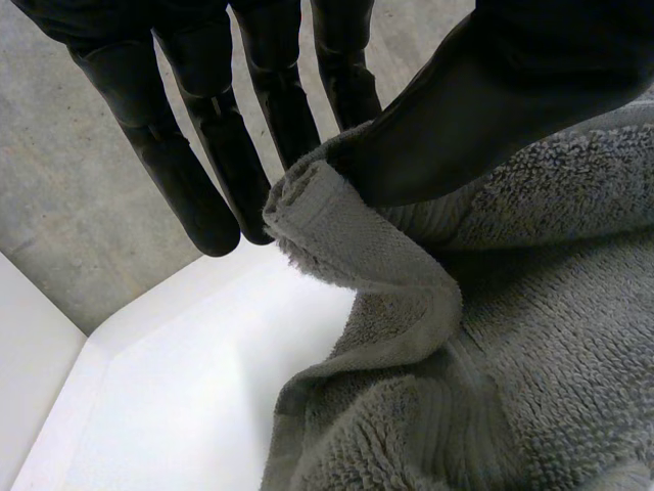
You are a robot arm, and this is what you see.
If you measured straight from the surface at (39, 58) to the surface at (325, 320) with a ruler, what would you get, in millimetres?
My estimate is 455mm.
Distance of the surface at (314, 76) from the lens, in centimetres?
The depth is 55.6cm.
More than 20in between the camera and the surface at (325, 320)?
no
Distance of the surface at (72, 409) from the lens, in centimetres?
That's 37.9cm.
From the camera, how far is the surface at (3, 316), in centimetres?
Roughly 42.6cm.
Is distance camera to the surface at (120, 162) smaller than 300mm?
no
